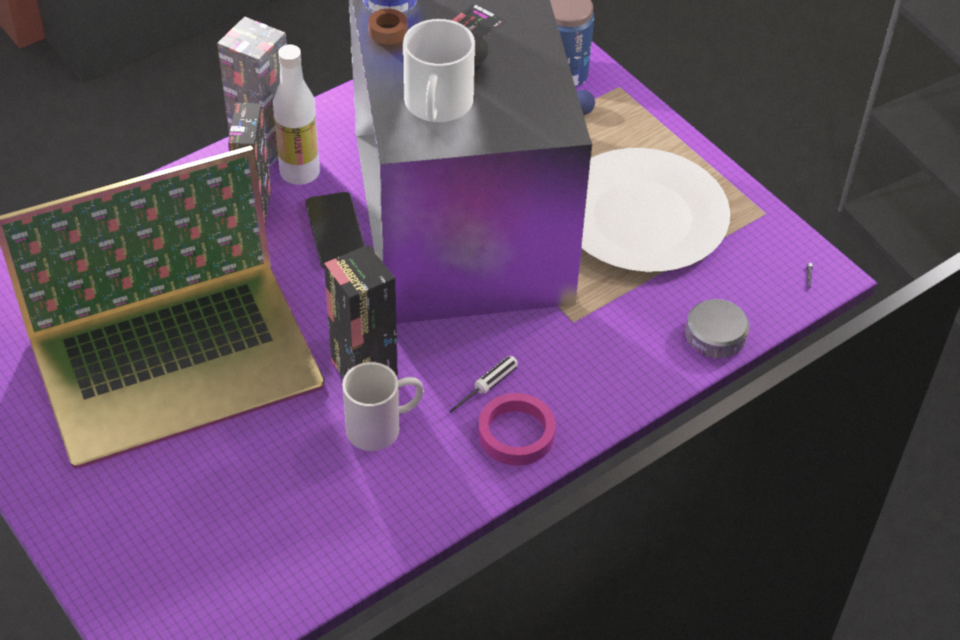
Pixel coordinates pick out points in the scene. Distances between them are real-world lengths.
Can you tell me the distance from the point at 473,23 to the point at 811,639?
1300 millimetres

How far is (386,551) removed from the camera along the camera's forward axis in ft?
6.556

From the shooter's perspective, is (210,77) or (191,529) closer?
(191,529)

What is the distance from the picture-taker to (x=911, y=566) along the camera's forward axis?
10.172 feet

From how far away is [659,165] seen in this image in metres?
2.431

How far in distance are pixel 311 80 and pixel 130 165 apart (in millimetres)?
506

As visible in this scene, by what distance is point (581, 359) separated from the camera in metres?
2.203

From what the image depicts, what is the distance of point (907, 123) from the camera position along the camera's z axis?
345.5 centimetres

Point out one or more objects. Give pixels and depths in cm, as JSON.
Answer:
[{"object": "screwdriver", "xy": [491, 378], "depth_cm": 215.3}, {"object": "can", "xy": [717, 328], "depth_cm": 219.9}]

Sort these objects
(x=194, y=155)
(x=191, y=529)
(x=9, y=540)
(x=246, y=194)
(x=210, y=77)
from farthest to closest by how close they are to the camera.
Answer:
(x=210, y=77) > (x=9, y=540) > (x=194, y=155) > (x=246, y=194) > (x=191, y=529)

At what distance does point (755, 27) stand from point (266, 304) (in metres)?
2.265

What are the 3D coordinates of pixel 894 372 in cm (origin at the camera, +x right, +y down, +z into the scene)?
(56.9, 7.2, 220.8)

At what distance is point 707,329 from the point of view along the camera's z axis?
7.208 ft

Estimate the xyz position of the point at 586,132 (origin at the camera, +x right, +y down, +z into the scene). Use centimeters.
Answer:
(13.5, -23.8, 204.3)

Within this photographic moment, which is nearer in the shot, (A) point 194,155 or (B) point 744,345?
(B) point 744,345

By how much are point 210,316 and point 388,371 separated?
12.16 inches

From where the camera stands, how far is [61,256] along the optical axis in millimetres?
2121

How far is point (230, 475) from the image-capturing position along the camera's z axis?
6.780 ft
